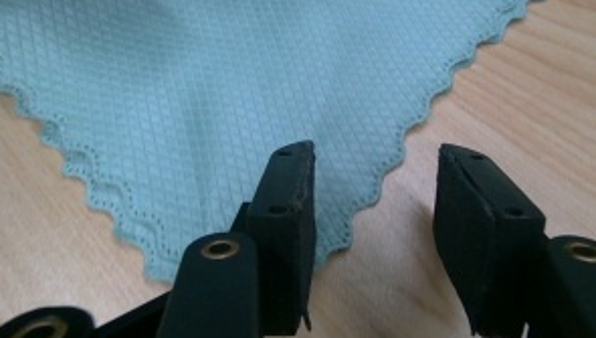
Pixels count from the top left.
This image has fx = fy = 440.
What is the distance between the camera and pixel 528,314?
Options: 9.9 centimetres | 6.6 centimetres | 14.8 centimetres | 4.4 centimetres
6.6 centimetres
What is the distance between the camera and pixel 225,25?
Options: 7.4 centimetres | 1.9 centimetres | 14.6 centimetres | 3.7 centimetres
14.6 centimetres
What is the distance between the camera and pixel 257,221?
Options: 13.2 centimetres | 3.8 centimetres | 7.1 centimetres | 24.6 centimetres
7.1 centimetres
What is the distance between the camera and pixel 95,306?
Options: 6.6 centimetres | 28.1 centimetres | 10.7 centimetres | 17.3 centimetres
10.7 centimetres
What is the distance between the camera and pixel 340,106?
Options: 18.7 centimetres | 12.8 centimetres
12.8 centimetres
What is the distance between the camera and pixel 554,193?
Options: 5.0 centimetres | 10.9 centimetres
10.9 centimetres
